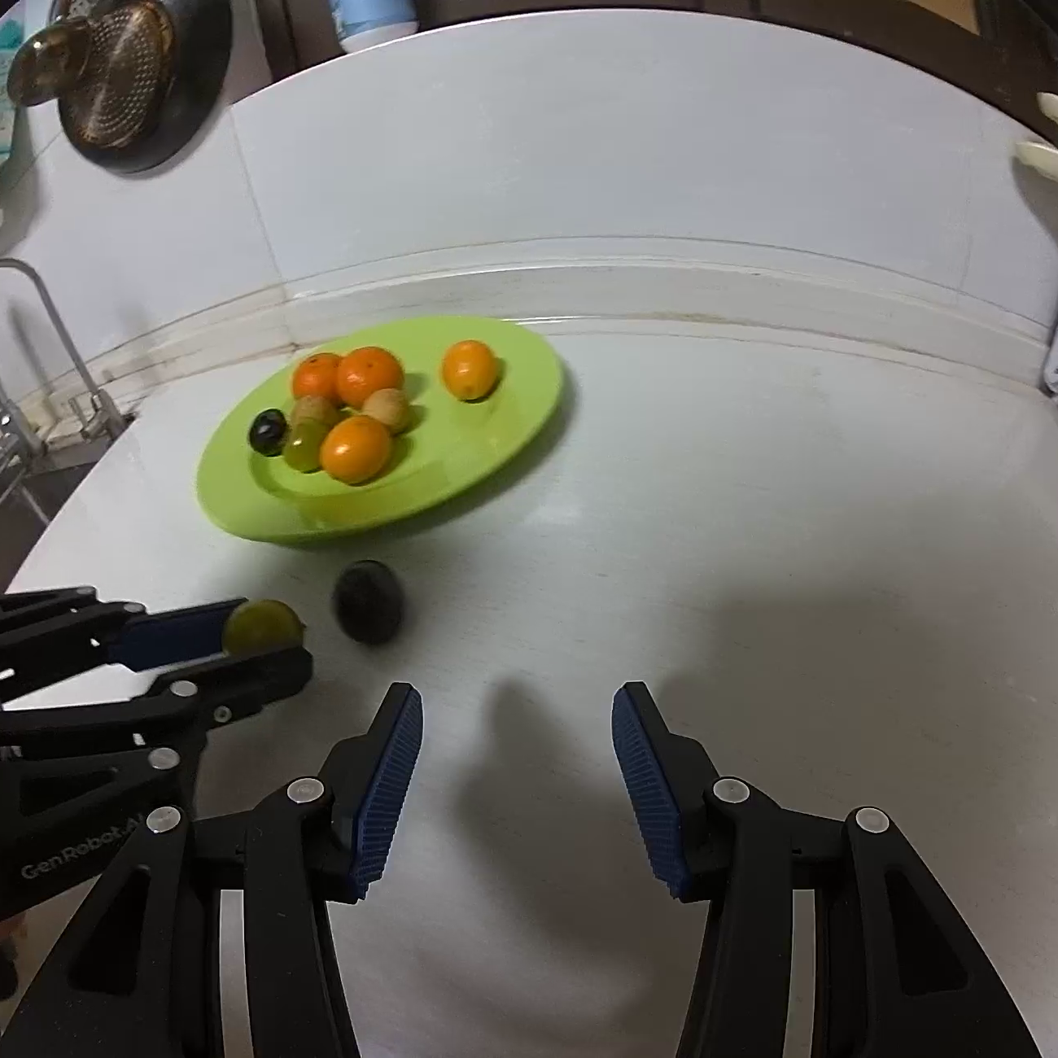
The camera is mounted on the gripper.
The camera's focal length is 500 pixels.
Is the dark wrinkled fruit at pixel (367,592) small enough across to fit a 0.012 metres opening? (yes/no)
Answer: no
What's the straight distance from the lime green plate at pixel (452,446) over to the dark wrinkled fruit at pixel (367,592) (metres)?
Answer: 0.10
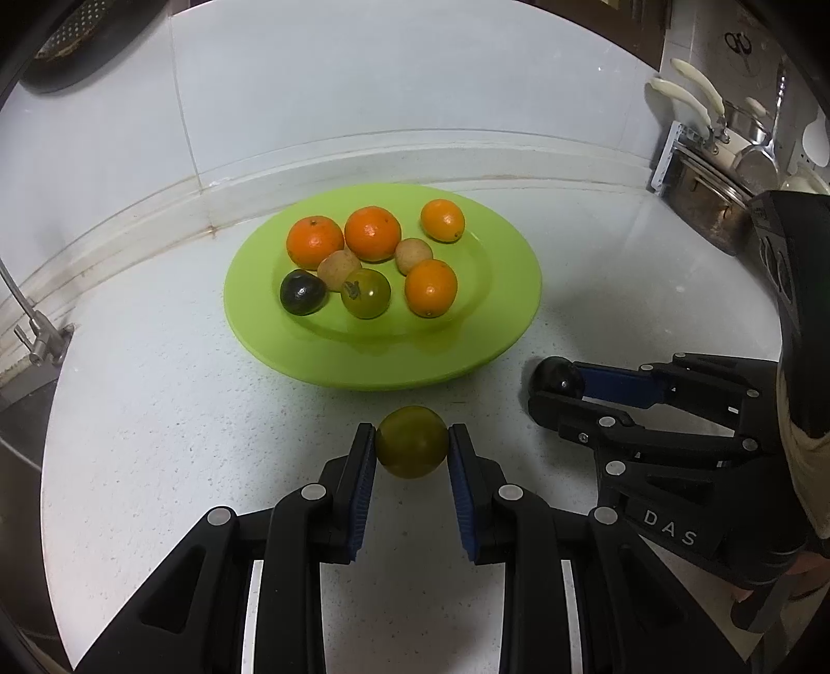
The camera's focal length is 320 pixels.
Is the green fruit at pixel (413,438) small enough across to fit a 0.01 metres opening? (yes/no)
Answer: no
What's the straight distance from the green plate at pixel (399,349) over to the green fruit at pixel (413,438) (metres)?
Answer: 0.06
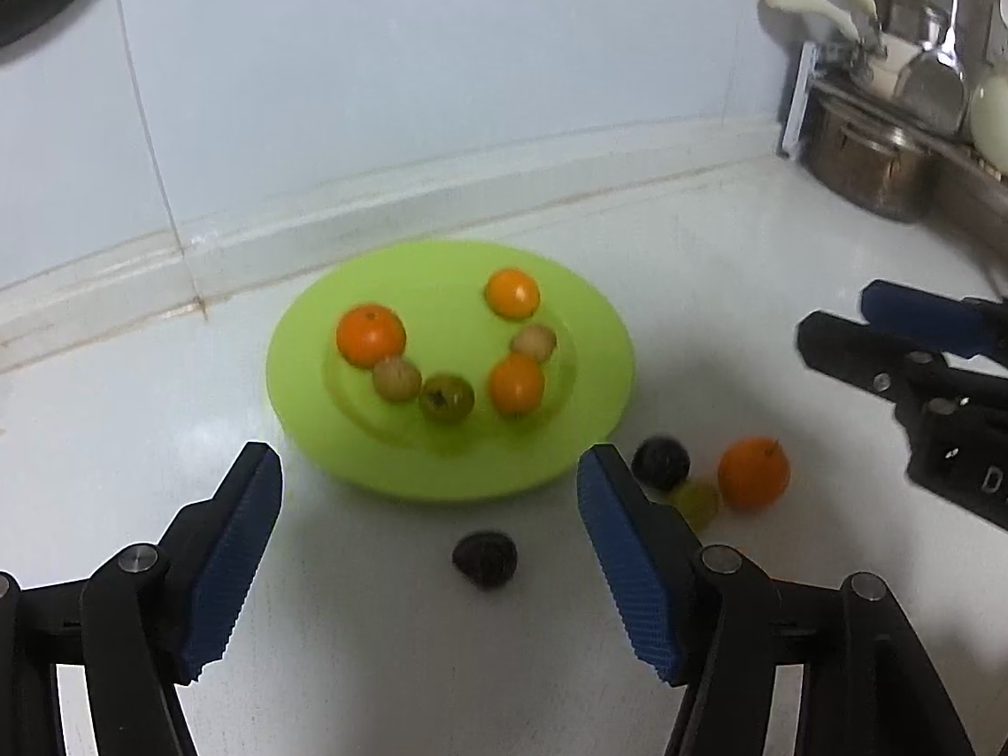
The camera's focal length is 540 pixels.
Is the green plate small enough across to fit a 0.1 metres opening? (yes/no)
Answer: no
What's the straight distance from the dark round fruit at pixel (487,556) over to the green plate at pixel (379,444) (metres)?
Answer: 0.08
